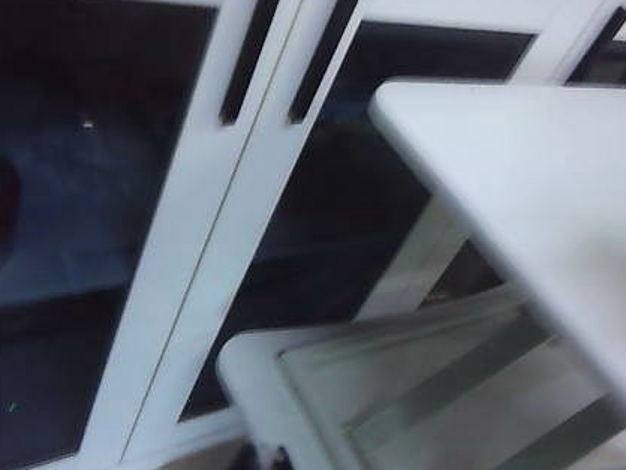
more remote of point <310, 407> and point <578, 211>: point <310, 407>
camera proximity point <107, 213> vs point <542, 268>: point <542, 268>
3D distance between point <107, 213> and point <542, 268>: 39.8 cm
